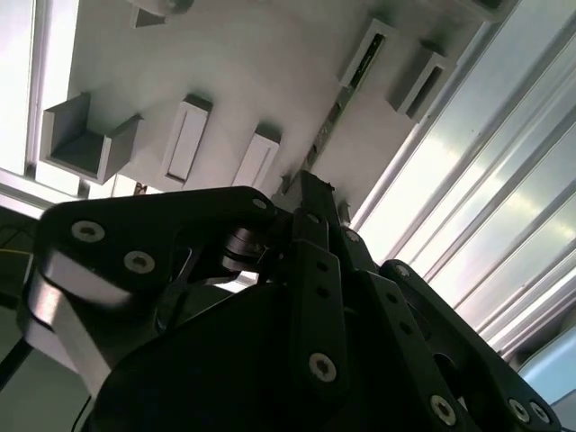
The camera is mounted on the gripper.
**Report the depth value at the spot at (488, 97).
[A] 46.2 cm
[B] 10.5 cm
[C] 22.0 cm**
C

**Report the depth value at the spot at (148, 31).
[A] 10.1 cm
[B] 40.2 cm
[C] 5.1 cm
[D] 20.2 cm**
D

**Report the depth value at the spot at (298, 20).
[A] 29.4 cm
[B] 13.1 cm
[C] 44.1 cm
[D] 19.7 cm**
D

